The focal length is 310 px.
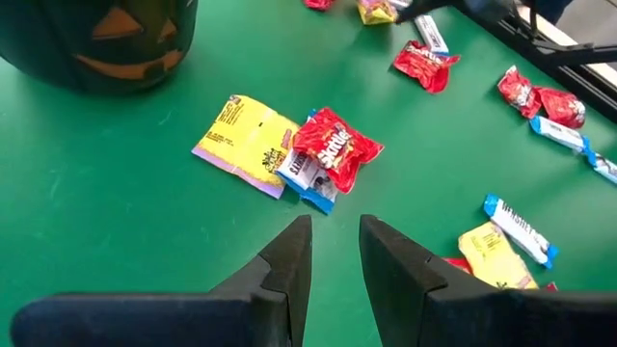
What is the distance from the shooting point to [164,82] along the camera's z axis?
284mm

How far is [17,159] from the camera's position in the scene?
22.0 centimetres

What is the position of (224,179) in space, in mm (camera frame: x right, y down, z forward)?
(-73, 3, 262)

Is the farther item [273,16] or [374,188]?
[273,16]

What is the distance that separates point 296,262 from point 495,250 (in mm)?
310

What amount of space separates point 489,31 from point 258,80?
43.3 centimetres

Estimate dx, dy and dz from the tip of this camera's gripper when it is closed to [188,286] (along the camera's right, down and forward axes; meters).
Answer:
(-0.097, 0.059, 0.110)

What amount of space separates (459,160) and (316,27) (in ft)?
0.773

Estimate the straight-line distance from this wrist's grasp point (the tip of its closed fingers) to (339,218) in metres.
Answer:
0.173

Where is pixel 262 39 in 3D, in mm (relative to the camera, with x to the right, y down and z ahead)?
(-54, -154, 348)

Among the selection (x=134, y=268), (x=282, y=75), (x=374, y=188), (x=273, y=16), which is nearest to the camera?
(x=134, y=268)

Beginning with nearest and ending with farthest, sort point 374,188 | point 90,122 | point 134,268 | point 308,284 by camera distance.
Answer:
point 308,284
point 134,268
point 90,122
point 374,188

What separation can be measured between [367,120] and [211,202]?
0.190 m

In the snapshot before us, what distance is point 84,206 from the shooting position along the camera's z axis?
0.220 m

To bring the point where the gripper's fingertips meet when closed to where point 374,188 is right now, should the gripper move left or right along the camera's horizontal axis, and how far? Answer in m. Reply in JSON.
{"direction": "right", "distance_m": 0.053}

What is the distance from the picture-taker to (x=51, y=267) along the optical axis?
20.0 cm

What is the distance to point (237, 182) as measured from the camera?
265mm

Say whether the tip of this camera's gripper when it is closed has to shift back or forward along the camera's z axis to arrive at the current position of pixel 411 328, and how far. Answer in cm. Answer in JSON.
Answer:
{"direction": "back", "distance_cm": 4.4}

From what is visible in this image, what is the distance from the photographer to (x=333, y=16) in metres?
0.405

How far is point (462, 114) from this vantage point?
402 mm

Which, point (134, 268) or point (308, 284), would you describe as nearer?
point (308, 284)

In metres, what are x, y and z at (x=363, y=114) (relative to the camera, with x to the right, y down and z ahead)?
(0.059, -0.069, 0.347)

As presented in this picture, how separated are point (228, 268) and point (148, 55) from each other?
167 millimetres

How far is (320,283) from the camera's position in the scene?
0.821 feet

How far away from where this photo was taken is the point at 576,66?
20.72 inches

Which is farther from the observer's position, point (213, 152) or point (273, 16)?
point (273, 16)

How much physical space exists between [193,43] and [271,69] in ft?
0.268
